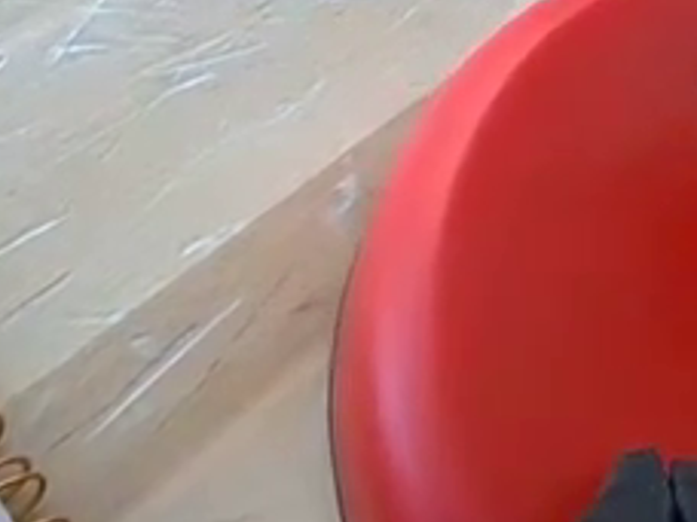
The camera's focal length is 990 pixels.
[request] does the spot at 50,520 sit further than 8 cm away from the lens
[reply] Yes
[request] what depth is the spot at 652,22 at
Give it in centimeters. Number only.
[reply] 13.6
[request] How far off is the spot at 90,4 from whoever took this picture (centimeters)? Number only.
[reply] 15.3
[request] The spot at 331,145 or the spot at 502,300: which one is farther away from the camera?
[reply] spot at 331,145
